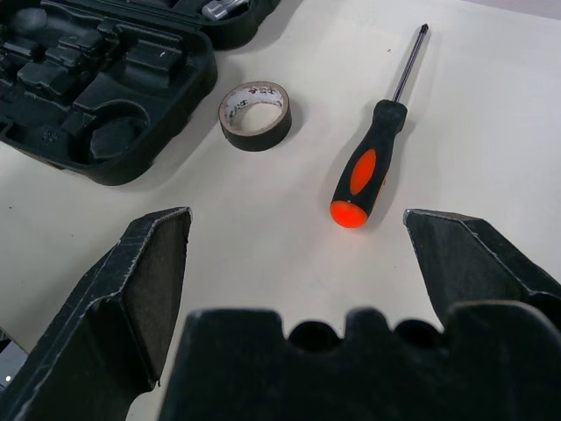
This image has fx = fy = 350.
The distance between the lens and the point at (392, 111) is 221 mm.
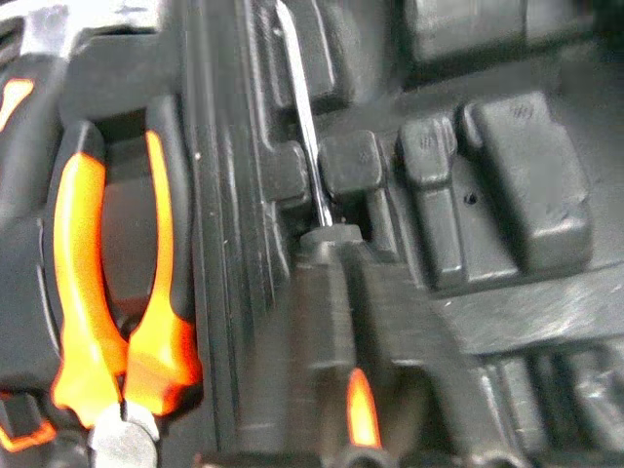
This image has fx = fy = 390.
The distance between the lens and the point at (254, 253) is 116 mm.
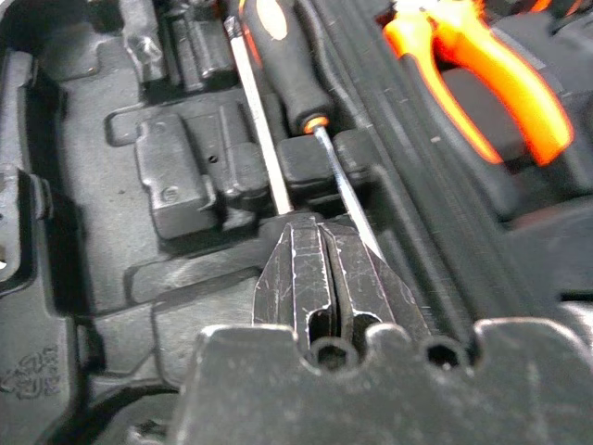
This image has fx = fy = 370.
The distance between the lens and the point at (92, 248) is 126 mm.
